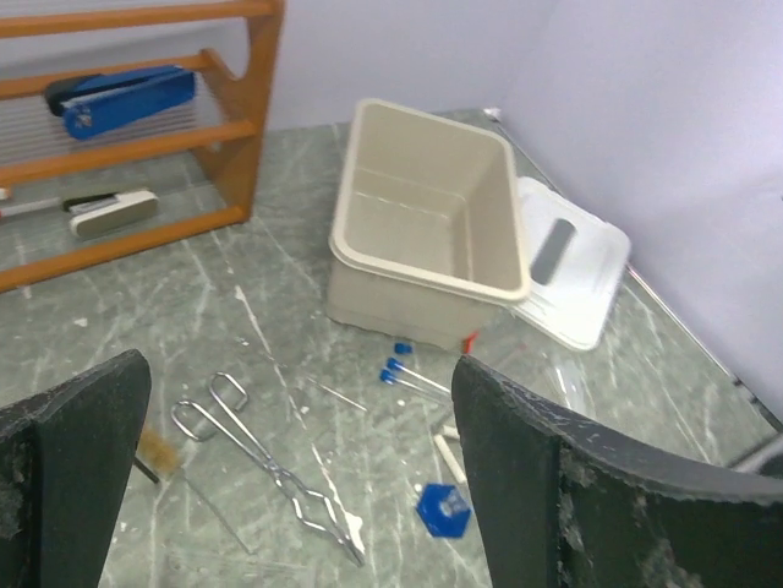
how far till the fingertips are even with the tan bristle brush at (158, 452)
(Unit: inches) Round it. Leave out the unit.

5

Compute the lateral displacement of the tan bristle brush at (158, 452) from the center of the fingertips. (Unit: inches) Round it. Leave out the unit. Count right as positive.

-6

